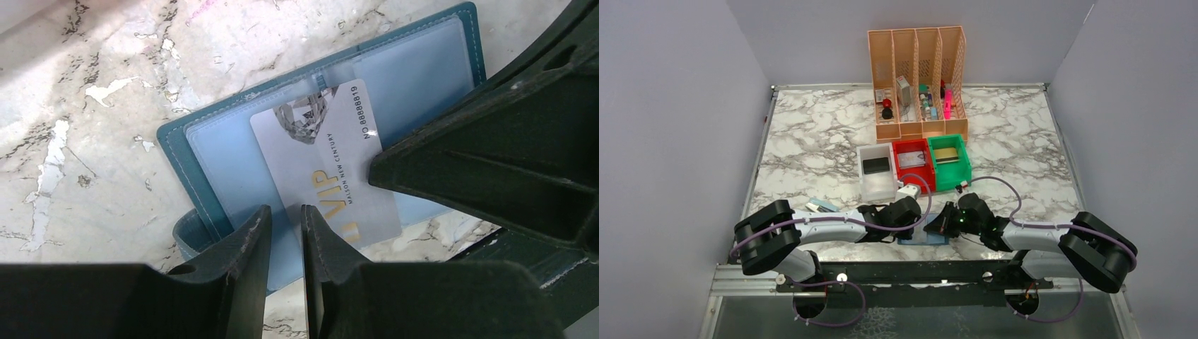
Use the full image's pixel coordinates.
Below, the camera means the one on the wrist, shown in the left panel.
Prompt: What's the 3D distance the silvery-grey credit card at [318, 155] to the surface at [269, 155] in cm? Answer in a sentence.
Response: The distance is about 2.3cm.

Prompt: What's farther from the viewpoint: the surface at [148, 32] or the surface at [344, 188]? Tell me briefly.
Response: The surface at [344, 188], I'd say.

Prompt: Range to the silvery-grey credit card at [318, 155] in cm? Tell me briefly.
Response: Depth: 14.6cm.

Prompt: How far is the surface at [405, 63] to the surface at [39, 260] in cm? Tell me briefly.
Response: Roughly 19.0cm in a straight line.

Prompt: Looking at this photo, what's the depth of the surface at [405, 63] in cm? Tell me briefly.
Response: Around 14.4cm.

